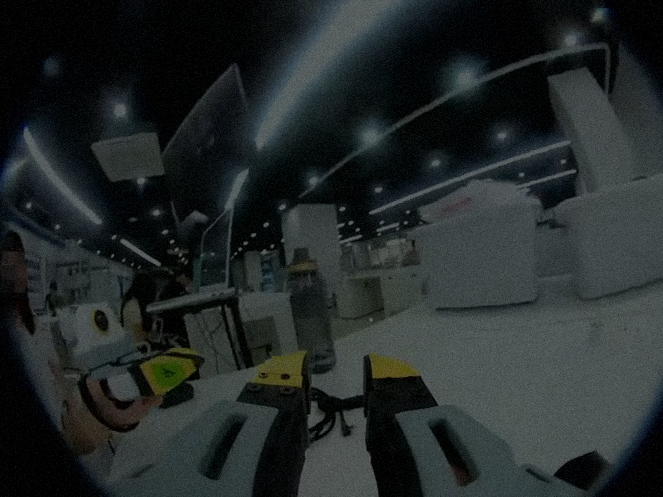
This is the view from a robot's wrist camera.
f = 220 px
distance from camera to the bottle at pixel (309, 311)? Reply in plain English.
The camera is 40 centimeters from the bottle at pixel (309, 311).
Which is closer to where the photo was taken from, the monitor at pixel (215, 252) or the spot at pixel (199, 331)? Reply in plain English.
The monitor at pixel (215, 252).
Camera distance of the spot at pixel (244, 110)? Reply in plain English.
Its depth is about 50 centimeters.
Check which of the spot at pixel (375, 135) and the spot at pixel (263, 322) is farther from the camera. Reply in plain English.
The spot at pixel (375, 135), by depth.
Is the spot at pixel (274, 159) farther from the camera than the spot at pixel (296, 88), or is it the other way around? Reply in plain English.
The spot at pixel (274, 159) is further away.
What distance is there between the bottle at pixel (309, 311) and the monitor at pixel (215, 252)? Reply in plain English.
45 centimeters or so.
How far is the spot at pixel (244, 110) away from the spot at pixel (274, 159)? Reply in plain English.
Estimated: 332 centimeters.
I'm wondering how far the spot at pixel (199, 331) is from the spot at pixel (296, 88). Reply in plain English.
approx 234 centimeters
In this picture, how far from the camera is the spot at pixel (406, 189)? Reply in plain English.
It's roughly 528 centimeters from the lens.
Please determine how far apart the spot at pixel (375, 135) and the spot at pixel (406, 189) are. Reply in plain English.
About 259 centimeters apart.
